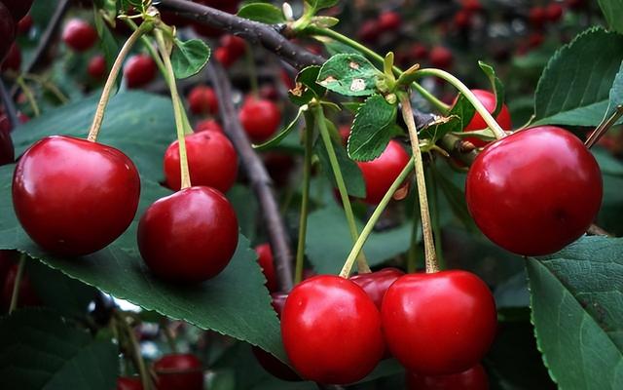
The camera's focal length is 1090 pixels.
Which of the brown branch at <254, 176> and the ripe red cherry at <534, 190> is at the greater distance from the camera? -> the brown branch
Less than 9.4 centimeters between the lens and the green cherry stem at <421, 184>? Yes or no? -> no
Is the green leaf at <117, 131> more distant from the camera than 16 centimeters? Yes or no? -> yes
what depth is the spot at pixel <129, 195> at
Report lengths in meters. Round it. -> roughly 0.18 meters
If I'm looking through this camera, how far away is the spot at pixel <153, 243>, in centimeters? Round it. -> roughly 18 centimeters
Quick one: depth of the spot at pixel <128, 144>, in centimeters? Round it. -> roughly 26 centimeters
